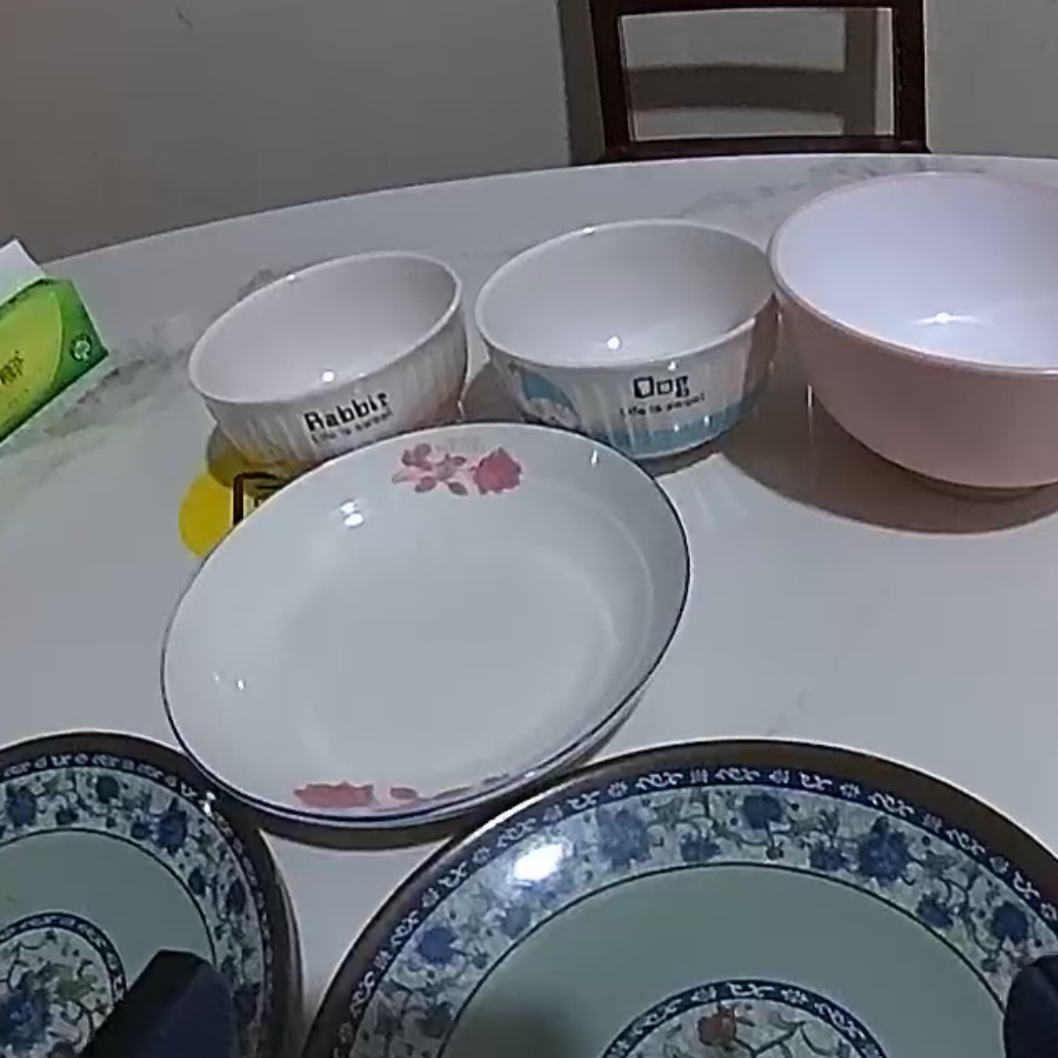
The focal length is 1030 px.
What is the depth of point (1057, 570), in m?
0.321
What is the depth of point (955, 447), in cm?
29.8
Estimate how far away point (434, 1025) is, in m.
0.236
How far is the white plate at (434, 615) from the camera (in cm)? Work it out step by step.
Real size: about 16.8 cm
Edges: (188, 754), (668, 501)
Size in the image = sqrt((668 - 188)^2 + (754 - 501)^2) = 543 px
Depth = focal length * real size / size in the image = 1030 * 16.8 / 543 = 31.9 cm
